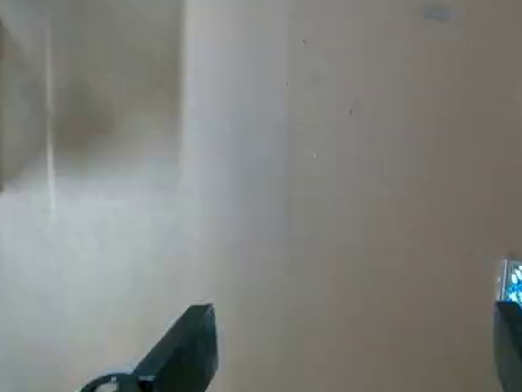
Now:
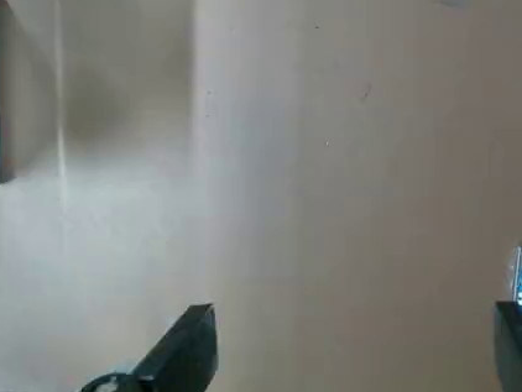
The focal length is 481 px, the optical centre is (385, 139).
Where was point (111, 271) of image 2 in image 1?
[100, 282]
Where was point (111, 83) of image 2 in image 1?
[101, 95]
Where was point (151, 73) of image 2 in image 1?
[141, 85]
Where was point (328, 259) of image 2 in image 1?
[315, 270]
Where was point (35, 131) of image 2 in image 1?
[25, 142]
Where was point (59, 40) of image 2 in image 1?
[51, 52]
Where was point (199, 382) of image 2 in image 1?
on the gripper
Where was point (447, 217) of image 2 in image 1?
[433, 228]
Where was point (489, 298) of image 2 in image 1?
[476, 310]
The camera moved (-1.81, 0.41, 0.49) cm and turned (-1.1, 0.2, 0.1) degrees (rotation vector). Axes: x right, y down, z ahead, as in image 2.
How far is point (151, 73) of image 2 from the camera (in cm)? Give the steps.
In image 1: (141, 85)
Lens distortion: small
Corrected for the turn = (141, 85) rotated by (1.1, -0.2, -0.1) degrees = (138, 76)
Shift in x = 138 - 151 = -13 px
Pixels from centre = 138 - 385 = -247 px
Depth = (focal length * move right - pixels from centre * move ahead) / shift = (481 * (-1.81) - (-247) * 0.49) / (-13) = (-870.61 - (-121.03)) / (-13) = -749.58 / (-13) = 57.7 cm
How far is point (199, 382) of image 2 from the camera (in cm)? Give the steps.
In image 1: it moves with the camera, so can't triangulate
Estimated depth ≈ 12.8 cm
